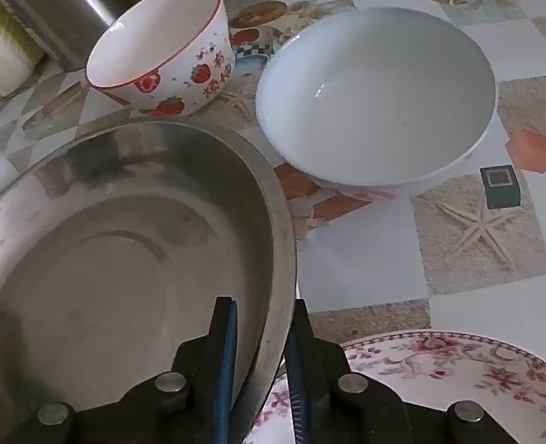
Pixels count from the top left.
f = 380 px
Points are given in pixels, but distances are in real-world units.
What's the straight distance from the spot at <74, 131> over to the spot at <304, 350>? Answer in a sentence.
The distance separating the spot at <74, 131> and the spot at <304, 350> is roughly 12.6 inches.
What's the 3D distance the spot at <246, 338> to the spot at <487, 115>? Answer in a sentence.
The Euclidean distance from the spot at <246, 338> to the spot at <487, 115> measures 5.3 inches.
what is distance of the spot at <246, 338> to the camera
Answer in a sentence.
As far as I can tell, the spot at <246, 338> is 5.8 inches from the camera.
